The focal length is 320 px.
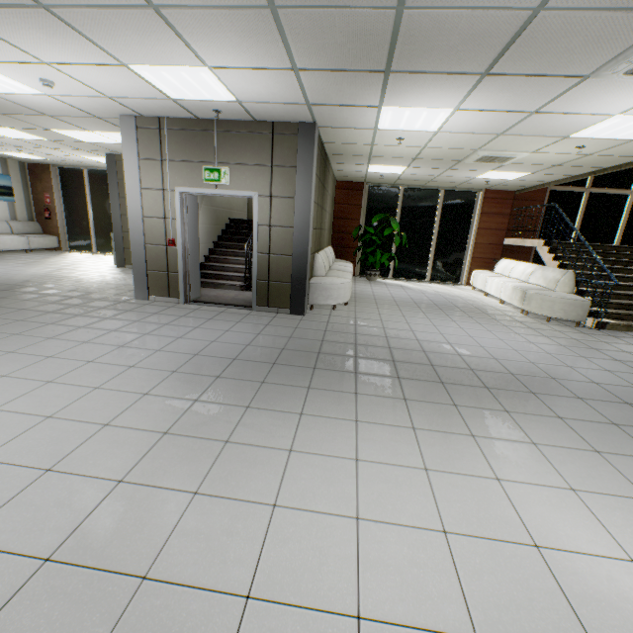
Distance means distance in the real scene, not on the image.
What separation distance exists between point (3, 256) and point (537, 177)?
16422 millimetres

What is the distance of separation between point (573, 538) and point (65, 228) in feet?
55.4

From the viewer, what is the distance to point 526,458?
2496mm

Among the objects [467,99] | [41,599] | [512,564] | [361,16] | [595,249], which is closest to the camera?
[41,599]

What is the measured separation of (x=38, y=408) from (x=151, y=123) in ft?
16.5

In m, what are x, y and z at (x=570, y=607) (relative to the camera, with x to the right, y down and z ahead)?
(1.19, 1.37, 1.49)

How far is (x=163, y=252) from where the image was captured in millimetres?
6082

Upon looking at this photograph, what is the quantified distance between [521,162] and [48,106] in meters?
9.04

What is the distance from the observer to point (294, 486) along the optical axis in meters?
2.07

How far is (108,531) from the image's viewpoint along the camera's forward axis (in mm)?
1687

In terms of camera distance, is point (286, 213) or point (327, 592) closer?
point (327, 592)

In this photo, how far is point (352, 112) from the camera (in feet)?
15.1

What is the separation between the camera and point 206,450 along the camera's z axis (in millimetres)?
2332

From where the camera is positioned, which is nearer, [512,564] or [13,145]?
[512,564]

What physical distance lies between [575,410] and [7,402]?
5379 millimetres

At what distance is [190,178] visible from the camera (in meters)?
5.67

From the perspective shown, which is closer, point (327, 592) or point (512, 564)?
point (327, 592)

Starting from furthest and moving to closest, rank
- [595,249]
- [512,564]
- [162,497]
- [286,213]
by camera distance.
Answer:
1. [595,249]
2. [286,213]
3. [162,497]
4. [512,564]

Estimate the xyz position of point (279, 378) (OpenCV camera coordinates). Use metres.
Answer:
(-0.41, 0.69, 3.52)

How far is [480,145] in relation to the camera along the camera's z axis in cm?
581

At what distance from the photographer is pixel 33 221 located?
1271 cm

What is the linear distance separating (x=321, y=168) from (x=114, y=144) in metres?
5.46

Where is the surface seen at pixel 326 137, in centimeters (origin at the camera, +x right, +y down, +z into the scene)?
(20, -339, 601)
